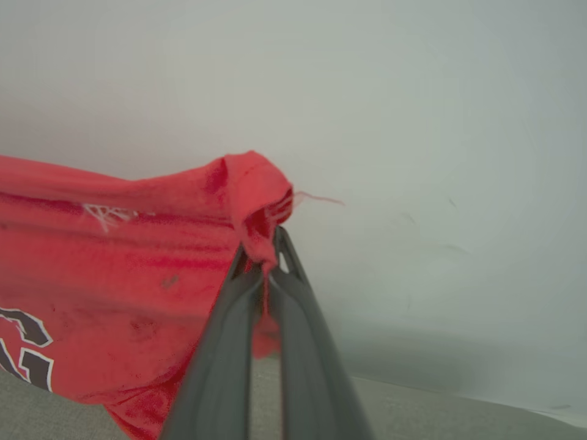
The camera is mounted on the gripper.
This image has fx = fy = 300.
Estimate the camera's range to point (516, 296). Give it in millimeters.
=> 335 mm
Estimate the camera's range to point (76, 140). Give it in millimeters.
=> 238 mm
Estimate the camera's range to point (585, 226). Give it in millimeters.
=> 268 mm
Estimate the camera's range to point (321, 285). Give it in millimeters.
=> 345 mm
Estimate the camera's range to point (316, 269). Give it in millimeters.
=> 329 mm
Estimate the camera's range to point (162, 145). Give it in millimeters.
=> 239 mm
